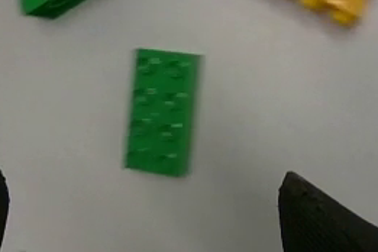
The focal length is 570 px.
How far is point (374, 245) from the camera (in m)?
0.095
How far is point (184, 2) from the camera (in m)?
0.302
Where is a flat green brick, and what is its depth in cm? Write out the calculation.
Pixel: (164, 110)
Opposite edges: (156, 172), (168, 51)
Apparent span = √((168 - 156)² + (172 - 51)²) = 122 px
True span ≈ 6.3 cm
Depth = focal length · true span / apparent span = 570 · 6.3 / 122 = 29.4 cm
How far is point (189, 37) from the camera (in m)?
0.303
